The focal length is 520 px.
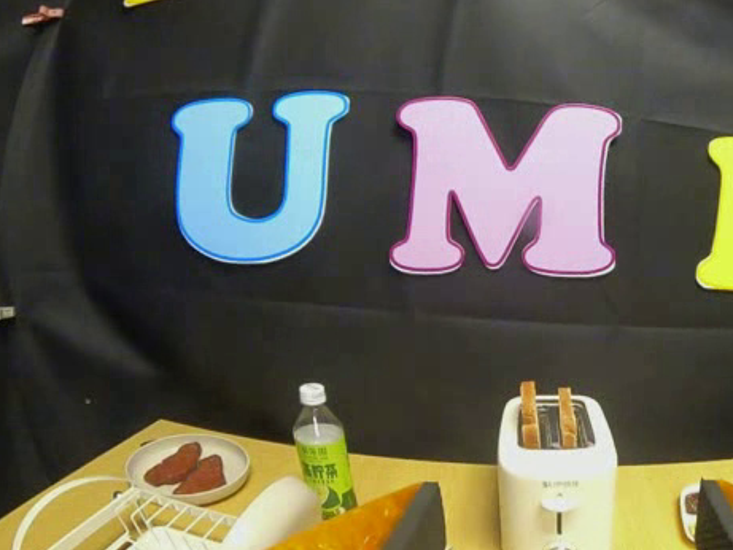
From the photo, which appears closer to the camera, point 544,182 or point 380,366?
point 544,182

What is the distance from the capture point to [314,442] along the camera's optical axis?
565mm

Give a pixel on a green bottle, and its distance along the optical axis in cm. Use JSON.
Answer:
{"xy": [323, 452], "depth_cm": 56.5}

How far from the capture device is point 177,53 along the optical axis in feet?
2.848

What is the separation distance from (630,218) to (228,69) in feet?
2.457

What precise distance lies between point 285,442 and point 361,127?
60.4cm

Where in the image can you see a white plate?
(269,517)

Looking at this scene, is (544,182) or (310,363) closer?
(544,182)

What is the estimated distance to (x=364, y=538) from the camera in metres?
0.115

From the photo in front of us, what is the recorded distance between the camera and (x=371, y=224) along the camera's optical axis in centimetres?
79.5

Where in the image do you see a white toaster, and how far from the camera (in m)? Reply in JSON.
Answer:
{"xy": [557, 480], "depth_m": 0.427}

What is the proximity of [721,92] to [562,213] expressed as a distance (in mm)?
383

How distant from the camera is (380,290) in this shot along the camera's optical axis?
0.802 metres

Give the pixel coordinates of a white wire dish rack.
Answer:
(142, 539)

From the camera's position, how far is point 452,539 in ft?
1.803

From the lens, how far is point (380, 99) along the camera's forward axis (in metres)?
0.781

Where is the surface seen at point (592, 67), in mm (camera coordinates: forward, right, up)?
(717, 330, 389)

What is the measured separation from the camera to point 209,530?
0.562m

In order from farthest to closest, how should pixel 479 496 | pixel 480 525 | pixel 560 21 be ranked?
pixel 560 21
pixel 479 496
pixel 480 525

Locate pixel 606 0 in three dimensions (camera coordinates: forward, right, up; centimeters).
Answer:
(70.5, 35.2, 54.7)

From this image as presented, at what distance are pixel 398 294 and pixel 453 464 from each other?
31.0cm
